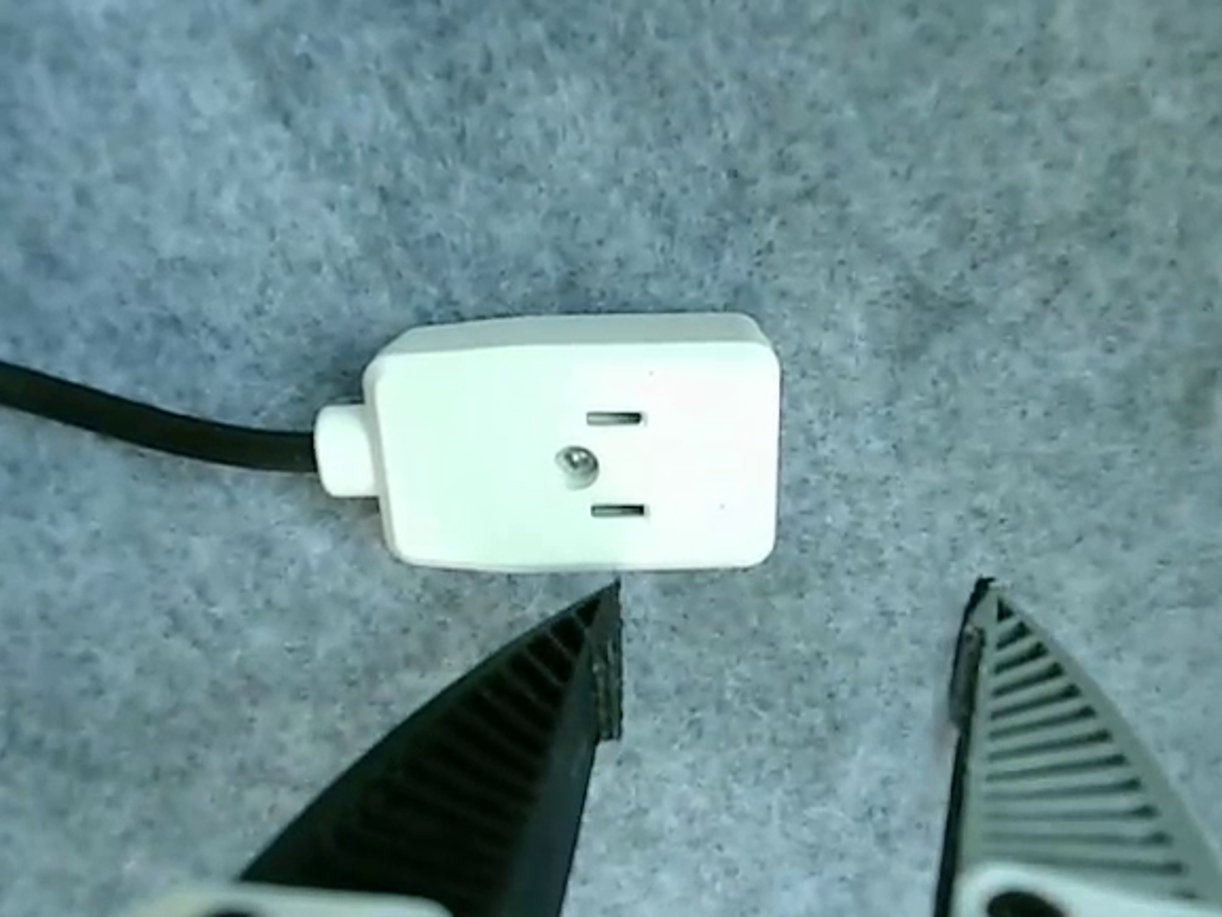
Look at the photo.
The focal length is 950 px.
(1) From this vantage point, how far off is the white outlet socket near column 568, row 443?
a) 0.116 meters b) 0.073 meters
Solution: a
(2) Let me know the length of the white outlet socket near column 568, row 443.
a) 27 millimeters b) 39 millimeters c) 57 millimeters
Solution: c
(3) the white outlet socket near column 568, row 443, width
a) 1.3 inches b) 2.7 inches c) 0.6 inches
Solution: a
